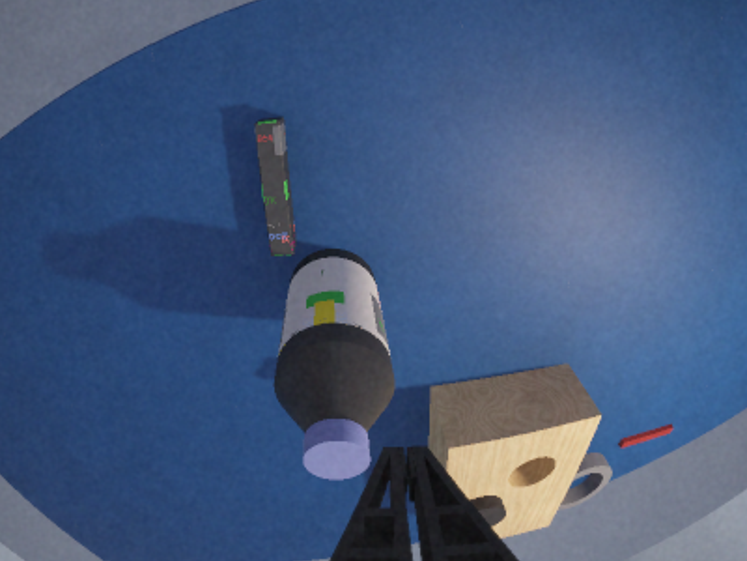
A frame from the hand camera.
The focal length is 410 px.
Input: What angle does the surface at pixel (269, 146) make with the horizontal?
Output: 1°
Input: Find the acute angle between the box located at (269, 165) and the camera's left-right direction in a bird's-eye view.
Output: 88°
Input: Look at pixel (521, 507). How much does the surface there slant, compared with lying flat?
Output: 0°
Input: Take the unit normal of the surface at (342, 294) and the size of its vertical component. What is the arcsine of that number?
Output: 0°
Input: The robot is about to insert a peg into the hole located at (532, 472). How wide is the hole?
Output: 5 cm
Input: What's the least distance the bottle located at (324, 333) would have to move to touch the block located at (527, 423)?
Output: 10 cm
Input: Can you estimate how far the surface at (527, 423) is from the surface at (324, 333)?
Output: 21 cm
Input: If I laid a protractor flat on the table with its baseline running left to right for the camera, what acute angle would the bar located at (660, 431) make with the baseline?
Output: 1°
